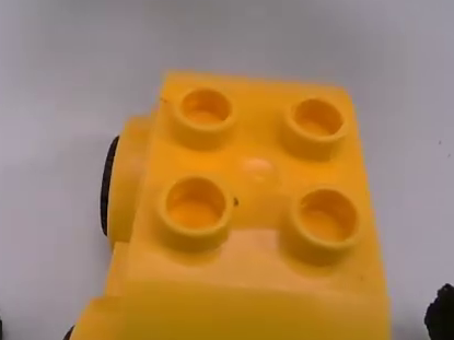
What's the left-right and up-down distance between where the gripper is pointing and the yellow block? 0.005 meters right; 0.026 meters up
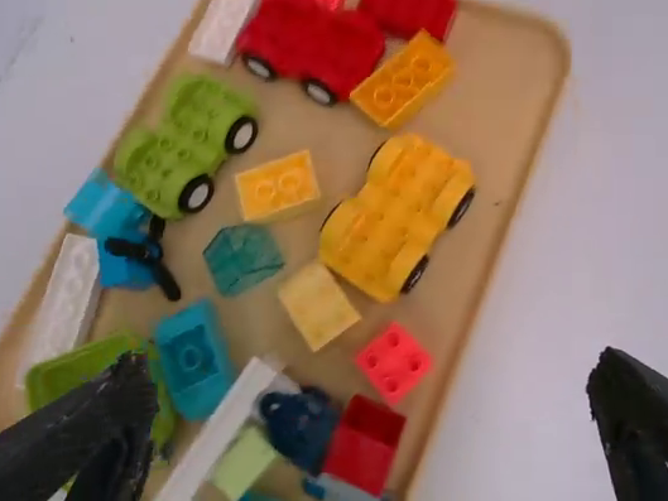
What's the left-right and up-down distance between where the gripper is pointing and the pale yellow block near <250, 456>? 0.056 meters left; 0.153 meters down
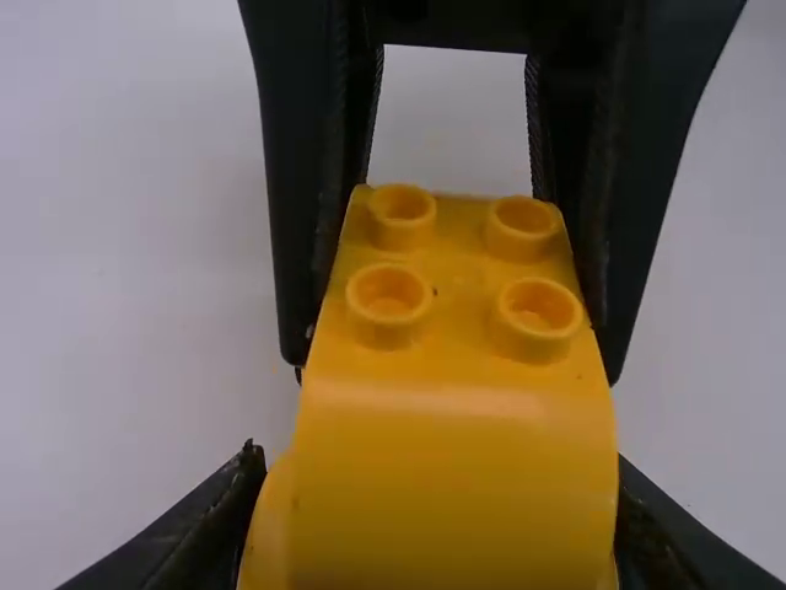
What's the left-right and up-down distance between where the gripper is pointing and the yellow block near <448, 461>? 0.004 meters right; 0.034 meters up
